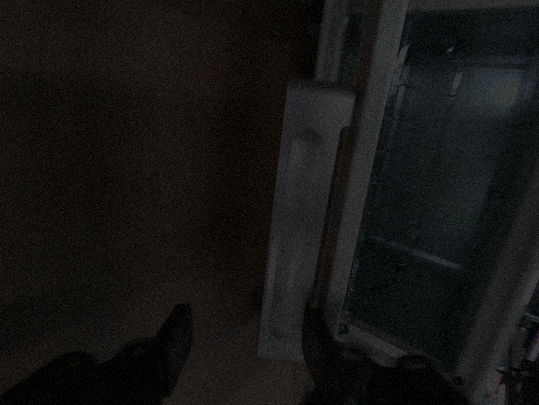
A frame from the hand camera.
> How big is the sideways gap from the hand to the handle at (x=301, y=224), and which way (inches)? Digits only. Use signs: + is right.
0.9
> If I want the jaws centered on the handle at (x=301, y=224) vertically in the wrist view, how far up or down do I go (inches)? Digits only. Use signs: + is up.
1.7
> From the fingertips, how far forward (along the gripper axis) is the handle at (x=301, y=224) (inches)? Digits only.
0.4
